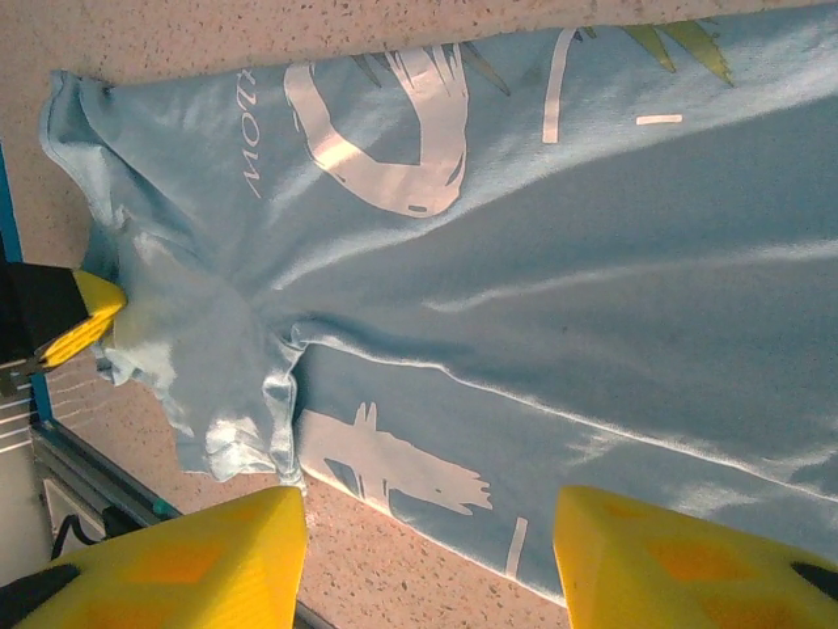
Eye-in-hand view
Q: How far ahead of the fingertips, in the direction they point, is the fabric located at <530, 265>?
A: 0.112 m
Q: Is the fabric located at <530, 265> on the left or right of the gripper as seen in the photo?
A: right
